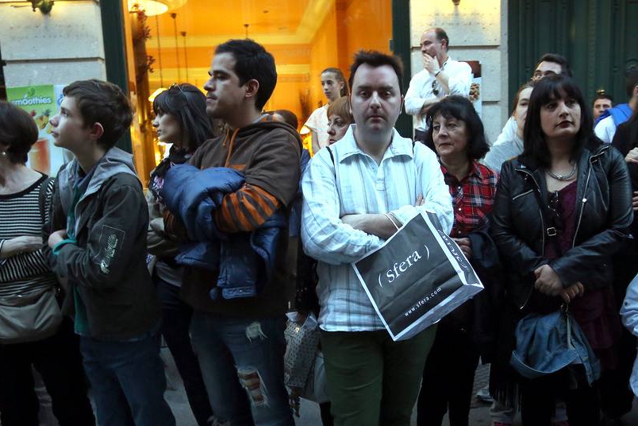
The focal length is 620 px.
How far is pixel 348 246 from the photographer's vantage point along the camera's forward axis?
2.46 metres

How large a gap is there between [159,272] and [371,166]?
1.56m

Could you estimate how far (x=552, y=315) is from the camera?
294 cm

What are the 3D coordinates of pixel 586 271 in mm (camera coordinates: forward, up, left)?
(2840, -278, -1278)

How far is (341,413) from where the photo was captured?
265 cm

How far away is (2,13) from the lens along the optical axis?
6.77 meters

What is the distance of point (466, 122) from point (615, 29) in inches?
196

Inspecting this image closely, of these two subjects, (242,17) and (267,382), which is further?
(242,17)

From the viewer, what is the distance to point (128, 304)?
288cm

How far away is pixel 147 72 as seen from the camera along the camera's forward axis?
8.03 meters

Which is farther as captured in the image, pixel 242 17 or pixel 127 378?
pixel 242 17

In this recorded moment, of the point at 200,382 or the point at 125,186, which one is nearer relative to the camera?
the point at 125,186

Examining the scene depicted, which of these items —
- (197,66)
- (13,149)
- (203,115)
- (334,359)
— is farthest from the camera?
(197,66)

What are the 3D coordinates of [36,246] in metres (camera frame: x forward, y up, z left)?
(3.05, -0.17, 1.33)

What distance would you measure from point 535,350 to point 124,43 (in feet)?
19.3

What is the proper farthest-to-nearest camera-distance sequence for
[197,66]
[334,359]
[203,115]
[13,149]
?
[197,66] > [203,115] > [13,149] > [334,359]

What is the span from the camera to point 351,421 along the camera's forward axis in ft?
8.61

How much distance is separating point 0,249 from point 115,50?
4533 mm

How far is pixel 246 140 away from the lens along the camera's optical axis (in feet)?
9.60

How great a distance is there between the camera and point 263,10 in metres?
8.99

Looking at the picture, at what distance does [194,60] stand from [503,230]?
6.49 m

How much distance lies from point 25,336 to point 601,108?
5848 mm

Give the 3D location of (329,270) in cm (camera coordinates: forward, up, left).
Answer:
(271, -25, -5)
